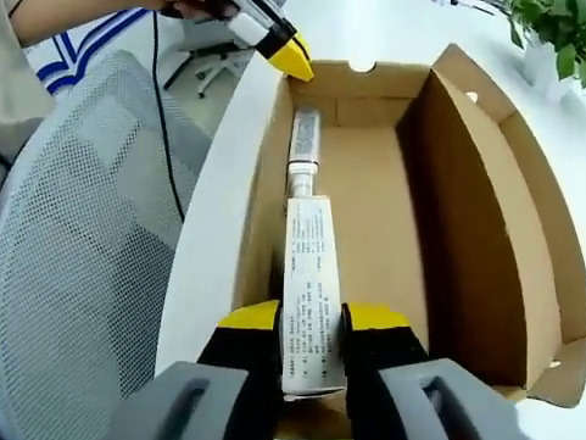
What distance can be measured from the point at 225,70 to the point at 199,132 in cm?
185.1

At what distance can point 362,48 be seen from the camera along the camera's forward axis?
15.56 inches

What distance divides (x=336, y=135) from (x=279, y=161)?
103 mm

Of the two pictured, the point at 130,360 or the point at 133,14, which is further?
the point at 133,14

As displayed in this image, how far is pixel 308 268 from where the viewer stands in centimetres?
12.7

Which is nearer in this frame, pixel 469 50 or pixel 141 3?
pixel 141 3

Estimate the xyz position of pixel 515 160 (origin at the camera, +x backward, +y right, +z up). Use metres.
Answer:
(-0.221, 0.273, 0.065)

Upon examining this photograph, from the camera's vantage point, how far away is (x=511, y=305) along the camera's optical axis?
10.5 cm

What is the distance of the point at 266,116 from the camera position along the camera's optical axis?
314 mm

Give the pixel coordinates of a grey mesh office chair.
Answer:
[68, 268]

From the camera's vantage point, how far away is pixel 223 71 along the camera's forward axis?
1757mm

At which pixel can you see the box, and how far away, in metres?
(379, 207), 0.231 metres

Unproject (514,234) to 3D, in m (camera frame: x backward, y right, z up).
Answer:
(-0.120, 0.141, -0.015)

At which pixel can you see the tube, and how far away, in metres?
(312, 256), 0.132 metres

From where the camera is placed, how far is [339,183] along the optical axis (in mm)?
248

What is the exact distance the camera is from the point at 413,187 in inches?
9.31

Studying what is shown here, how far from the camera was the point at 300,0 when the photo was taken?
0.615 metres

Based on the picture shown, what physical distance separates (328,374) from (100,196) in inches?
10.03

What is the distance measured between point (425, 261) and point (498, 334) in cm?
10.0

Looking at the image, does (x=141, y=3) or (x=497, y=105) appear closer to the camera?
(x=141, y=3)
